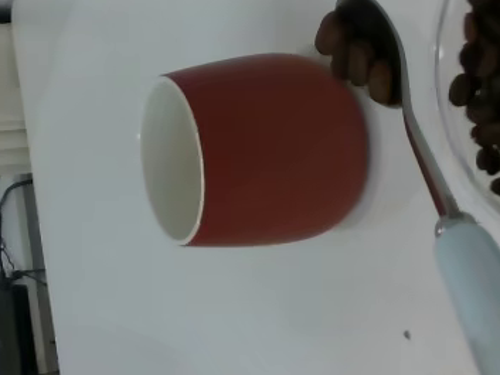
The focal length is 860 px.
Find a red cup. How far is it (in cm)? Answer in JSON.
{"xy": [257, 140], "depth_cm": 37.6}
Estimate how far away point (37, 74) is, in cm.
93.7
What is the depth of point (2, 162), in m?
1.059
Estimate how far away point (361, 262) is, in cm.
42.3
